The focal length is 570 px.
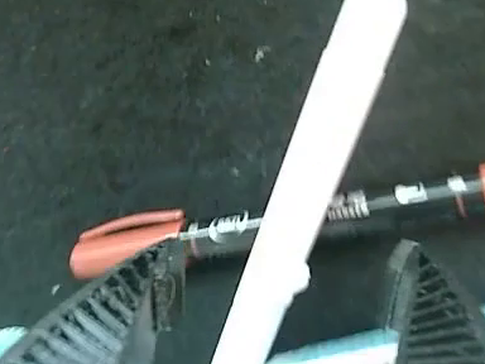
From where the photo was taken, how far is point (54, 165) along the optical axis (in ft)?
0.773

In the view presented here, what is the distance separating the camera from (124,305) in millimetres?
107

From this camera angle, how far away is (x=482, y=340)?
0.326 ft

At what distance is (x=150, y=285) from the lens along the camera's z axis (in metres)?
0.117

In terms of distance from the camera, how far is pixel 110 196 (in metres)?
0.219

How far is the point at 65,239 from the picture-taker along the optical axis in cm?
23.1

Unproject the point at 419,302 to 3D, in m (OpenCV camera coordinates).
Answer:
(0.034, 0.023, 0.110)

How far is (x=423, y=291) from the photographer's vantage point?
0.114 meters

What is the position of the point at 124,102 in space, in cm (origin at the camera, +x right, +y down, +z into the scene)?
(-4.5, -3.1, 21.7)

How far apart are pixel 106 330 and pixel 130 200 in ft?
0.388

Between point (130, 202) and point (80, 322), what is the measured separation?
116mm

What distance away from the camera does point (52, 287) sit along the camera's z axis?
9.19 inches

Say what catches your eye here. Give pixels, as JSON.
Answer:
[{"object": "white stick", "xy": [314, 165]}]
